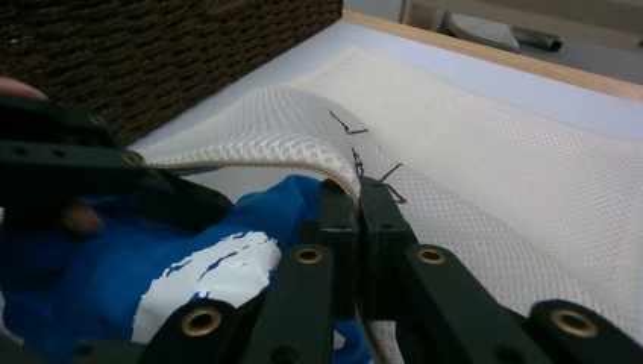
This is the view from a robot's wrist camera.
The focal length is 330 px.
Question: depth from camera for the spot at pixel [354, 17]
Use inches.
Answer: Roughly 17.8 inches.

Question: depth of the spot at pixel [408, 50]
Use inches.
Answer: Roughly 15.0 inches.

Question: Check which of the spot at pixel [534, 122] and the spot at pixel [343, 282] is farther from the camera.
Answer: The spot at pixel [534, 122].

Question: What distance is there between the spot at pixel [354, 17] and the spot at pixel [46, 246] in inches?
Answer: Roughly 17.7 inches.

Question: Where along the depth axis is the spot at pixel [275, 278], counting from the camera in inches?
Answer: Roughly 2.5 inches.

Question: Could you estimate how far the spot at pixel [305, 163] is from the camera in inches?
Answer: Roughly 4.1 inches.

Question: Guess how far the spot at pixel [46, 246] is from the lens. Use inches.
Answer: Roughly 3.9 inches.

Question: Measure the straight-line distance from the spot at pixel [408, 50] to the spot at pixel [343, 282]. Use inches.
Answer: Roughly 14.3 inches.

